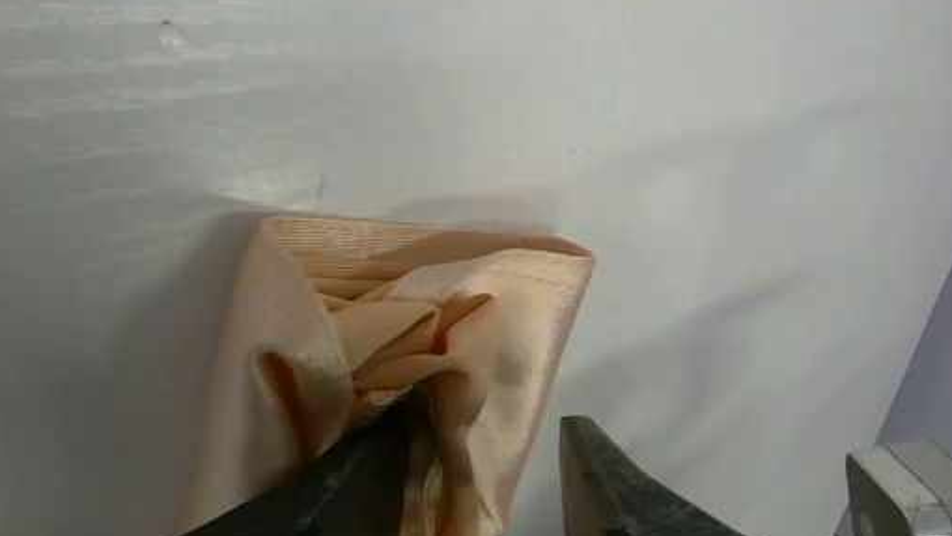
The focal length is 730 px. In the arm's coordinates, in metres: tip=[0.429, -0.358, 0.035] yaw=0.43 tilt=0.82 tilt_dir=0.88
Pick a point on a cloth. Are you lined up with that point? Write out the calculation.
Cloth: pixel (355, 310)
Where the gripper would land if lowered vertically: (462, 417)
Error right in the picture ≈ -0.019 m
Error up in the picture ≈ 0.032 m
Picture right, in the arm's axes = (cos(yaw), sin(yaw)) = (cos(0.43), sin(0.43)) = (0.909, 0.417)
Picture up, in the arm's axes = (-sin(yaw), cos(yaw)) = (-0.417, 0.909)
Move = error right × picture right + error up × picture up = -0.019 × (0.909, 0.417) + 0.032 × (-0.417, 0.909) = (-0.031, 0.021) m
New position = tip + move = (0.429, -0.358) + (-0.031, 0.021) = (0.398, -0.337) m
Distance to move = √((-0.031)² + 0.021²) = 0.037 m
Lined up (within 0.02 m)? 0.037 ≥ 0.02, so no
